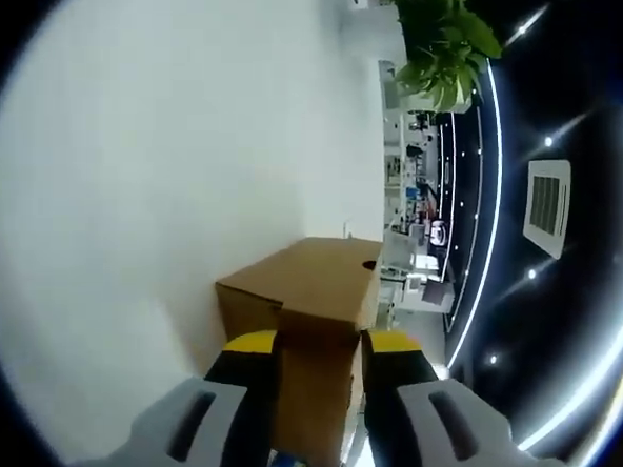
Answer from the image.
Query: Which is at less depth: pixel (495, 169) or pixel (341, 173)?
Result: Pixel (341, 173)
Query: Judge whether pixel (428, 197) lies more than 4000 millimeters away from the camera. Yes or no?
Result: Yes
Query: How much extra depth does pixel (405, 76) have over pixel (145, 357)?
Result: 257 millimeters
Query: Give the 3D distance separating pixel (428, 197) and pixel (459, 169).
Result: 1193 millimeters
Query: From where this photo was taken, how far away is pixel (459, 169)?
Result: 4807 millimeters
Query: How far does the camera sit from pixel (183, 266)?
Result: 123 millimeters
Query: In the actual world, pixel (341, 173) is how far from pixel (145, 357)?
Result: 379 millimeters
